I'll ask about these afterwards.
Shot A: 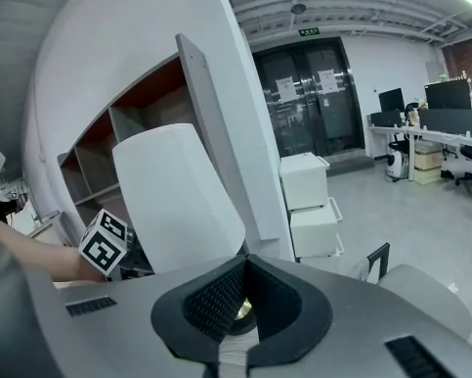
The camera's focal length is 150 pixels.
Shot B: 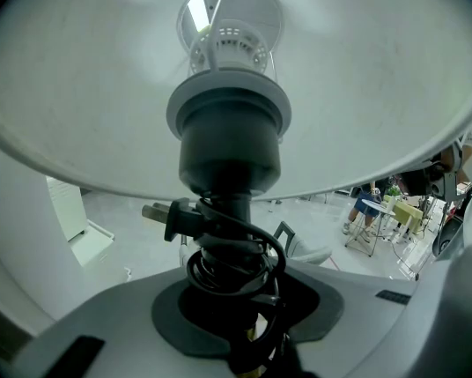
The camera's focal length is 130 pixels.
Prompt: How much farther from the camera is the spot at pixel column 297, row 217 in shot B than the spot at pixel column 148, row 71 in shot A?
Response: 189.8 cm.

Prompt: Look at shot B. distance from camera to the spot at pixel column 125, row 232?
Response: 116.0 cm.

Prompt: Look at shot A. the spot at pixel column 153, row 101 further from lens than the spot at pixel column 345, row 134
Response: No.

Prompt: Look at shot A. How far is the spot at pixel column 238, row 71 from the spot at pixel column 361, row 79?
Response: 341.2 cm.

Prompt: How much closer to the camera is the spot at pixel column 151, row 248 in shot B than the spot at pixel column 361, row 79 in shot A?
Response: 81.4 cm.

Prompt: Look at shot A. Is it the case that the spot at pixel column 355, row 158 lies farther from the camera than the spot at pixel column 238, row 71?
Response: Yes.

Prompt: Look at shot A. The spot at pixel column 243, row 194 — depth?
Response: 42.2 cm.

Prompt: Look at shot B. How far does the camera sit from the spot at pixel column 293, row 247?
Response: 53.1 cm.

